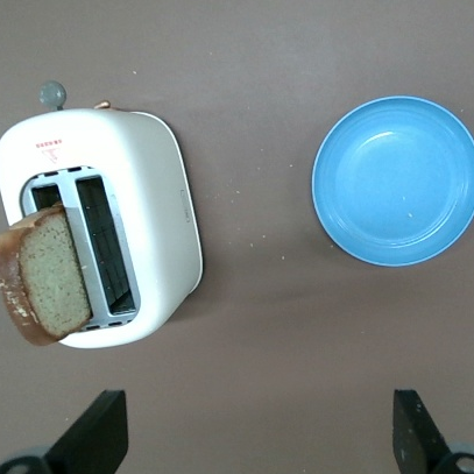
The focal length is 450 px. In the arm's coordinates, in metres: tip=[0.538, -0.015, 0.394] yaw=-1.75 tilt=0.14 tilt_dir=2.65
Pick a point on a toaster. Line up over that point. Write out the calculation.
Toaster: at (108, 164)
Where the gripper would land: (295, 207)
Offset right in the image ≈ -0.158 m
Offset up in the image ≈ 0.068 m
Image right, in the arm's axes = (cos(yaw), sin(yaw)) = (cos(-1.75), sin(-1.75)) = (-0.178, -0.984)
Image up, in the arm's axes = (-sin(yaw), cos(yaw)) = (0.984, -0.178)
Move = offset right × image right + offset up × image up = -0.158 × (-0.178, -0.984) + 0.068 × (0.984, -0.178) = (0.095, 0.143) m
New position = tip + move = (0.538, -0.015) + (0.095, 0.143) = (0.633, 0.128) m
Length of the move = √(0.095² + 0.143²) = 0.172 m
Lined up already (within 0.02 m)? 0.172 ≥ 0.02, so no
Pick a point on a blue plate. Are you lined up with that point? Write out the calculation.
Blue plate: at (396, 171)
Where the gripper would land: (295, 207)
Offset right in the image ≈ 0.121 m
Offset up in the image ≈ 0.043 m
Image right, in the arm's axes = (cos(yaw), sin(yaw)) = (cos(-1.75), sin(-1.75)) = (-0.178, -0.984)
Image up, in the arm's axes = (-sin(yaw), cos(yaw)) = (0.984, -0.178)
Move = offset right × image right + offset up × image up = 0.121 × (-0.178, -0.984) + 0.043 × (0.984, -0.178) = (0.021, -0.127) m
New position = tip + move = (0.538, -0.015) + (0.021, -0.127) = (0.559, -0.142) m
Length of the move = √(0.021² + (-0.127)²) = 0.129 m
Lined up (within 0.02 m)? 0.129 ≥ 0.02, so no
